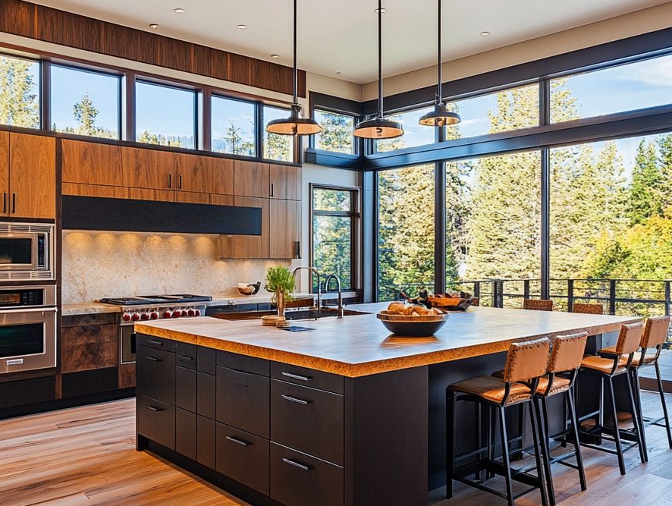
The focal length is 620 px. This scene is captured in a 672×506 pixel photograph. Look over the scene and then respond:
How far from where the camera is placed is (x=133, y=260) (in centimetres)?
641

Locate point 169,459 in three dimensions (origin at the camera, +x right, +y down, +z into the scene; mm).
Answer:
(-1079, 1338, 3986)

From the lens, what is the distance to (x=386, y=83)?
27.6ft

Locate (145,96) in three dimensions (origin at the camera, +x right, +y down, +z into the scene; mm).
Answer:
(-2012, -1648, 6526)

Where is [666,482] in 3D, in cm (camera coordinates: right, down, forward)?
(191, 132, 355)

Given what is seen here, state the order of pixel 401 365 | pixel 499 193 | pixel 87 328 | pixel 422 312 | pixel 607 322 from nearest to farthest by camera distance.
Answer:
pixel 401 365, pixel 422 312, pixel 607 322, pixel 87 328, pixel 499 193

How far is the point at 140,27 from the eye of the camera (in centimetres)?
636

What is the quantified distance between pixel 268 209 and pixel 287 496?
182 inches

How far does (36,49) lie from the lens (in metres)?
5.74

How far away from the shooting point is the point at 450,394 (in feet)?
10.7

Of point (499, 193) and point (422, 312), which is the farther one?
point (499, 193)

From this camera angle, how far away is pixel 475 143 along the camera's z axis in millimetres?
7248

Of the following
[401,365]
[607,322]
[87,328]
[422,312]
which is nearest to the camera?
[401,365]

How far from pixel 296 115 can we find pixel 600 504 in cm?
318

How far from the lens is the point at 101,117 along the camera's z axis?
6.21 metres

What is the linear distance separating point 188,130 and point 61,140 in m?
1.66

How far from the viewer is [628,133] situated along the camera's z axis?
603 centimetres

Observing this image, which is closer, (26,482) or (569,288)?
(26,482)

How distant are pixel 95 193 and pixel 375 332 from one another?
11.2 feet

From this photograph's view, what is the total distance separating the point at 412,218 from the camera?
825 cm

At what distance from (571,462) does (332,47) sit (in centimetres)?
507

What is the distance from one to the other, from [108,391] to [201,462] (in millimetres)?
2522
